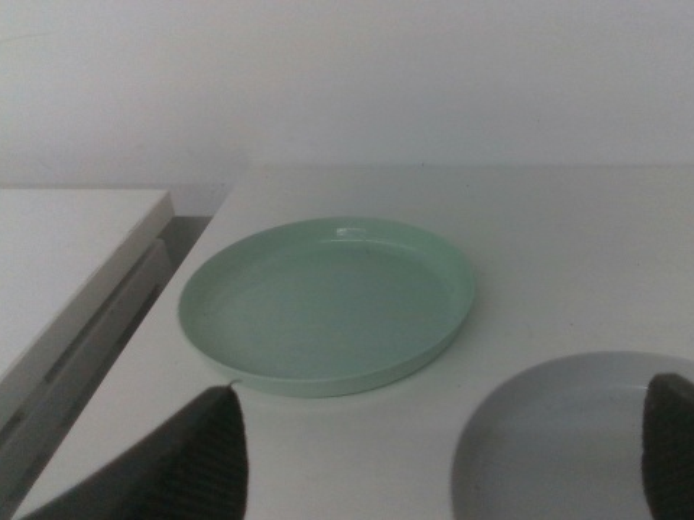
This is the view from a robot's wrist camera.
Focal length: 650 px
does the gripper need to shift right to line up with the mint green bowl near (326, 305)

no

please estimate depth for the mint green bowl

44 centimeters

